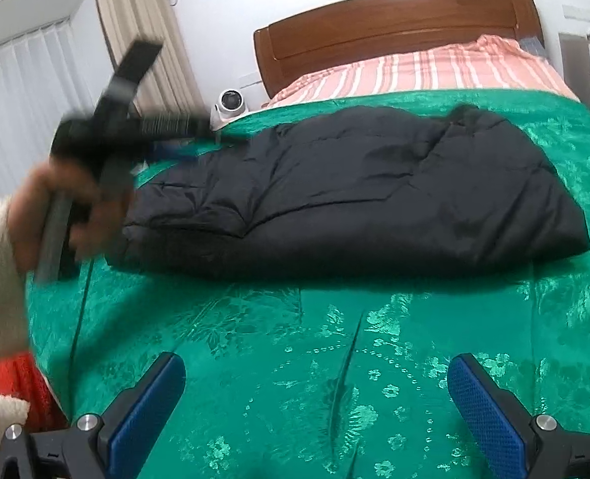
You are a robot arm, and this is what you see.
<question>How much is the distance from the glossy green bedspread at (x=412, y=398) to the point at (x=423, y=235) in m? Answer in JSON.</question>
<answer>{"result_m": 0.091}</answer>
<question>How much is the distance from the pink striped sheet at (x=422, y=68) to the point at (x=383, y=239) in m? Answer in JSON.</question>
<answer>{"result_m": 1.505}</answer>
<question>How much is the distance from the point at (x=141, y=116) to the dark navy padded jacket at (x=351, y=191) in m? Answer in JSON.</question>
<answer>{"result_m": 0.162}</answer>
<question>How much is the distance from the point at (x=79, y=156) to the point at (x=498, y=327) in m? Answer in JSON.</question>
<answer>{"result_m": 0.304}</answer>
